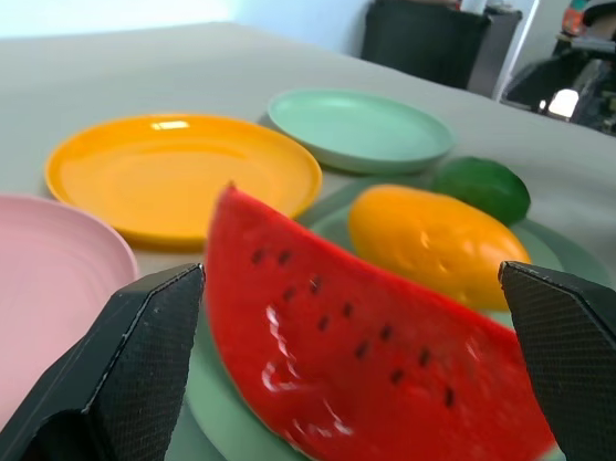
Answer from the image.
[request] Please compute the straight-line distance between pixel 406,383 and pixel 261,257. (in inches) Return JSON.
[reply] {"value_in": 2.8}
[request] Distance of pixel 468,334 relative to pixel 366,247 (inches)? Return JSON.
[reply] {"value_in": 4.6}
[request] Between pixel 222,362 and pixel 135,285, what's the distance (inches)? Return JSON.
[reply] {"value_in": 4.7}
